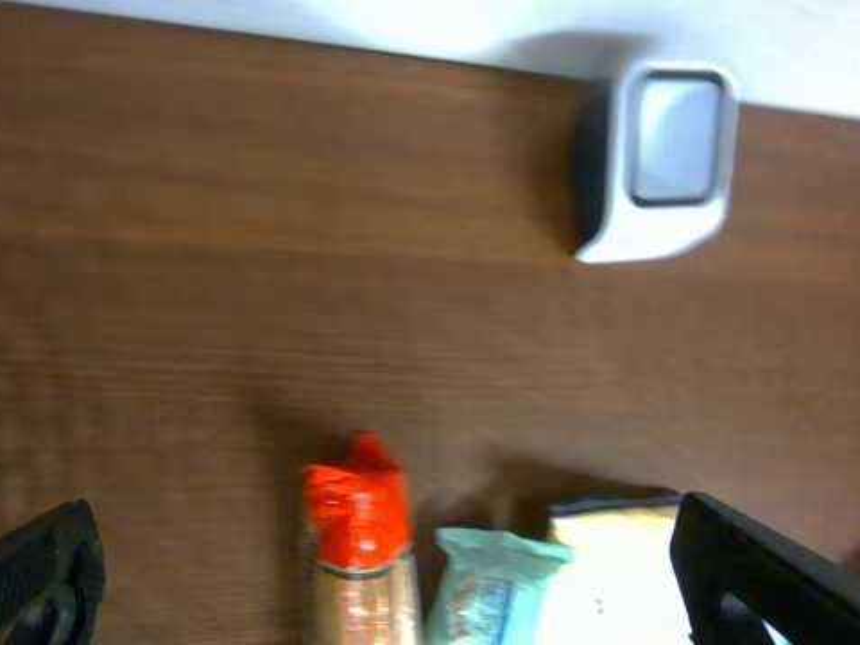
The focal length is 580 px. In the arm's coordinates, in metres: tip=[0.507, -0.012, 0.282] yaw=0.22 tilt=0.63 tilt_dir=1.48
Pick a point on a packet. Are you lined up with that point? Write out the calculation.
Packet: pixel (502, 565)
Where the gripper would land, going straight down: (288, 437)
Gap right in the image ≈ 0.131 m
Gap up in the image ≈ -0.077 m
Image right, in the arm's axes = (cos(yaw), sin(yaw)) = (cos(0.22), sin(0.22)) = (0.976, 0.218)
Image up, in the arm's axes = (-sin(yaw), cos(yaw)) = (-0.218, 0.976)
Move = gap right * image right + gap up * image up = 0.131 * (0.976, 0.218) + (-0.077) * (-0.218, 0.976) = (0.145, -0.047) m
New position = tip + move = (0.507, -0.012) + (0.145, -0.047) = (0.652, -0.059) m
Length of the move = sqrt(0.145^2 + (-0.047)^2) = 0.152 m
Lined up (within 0.02 m)? 0.152 >= 0.02, so no
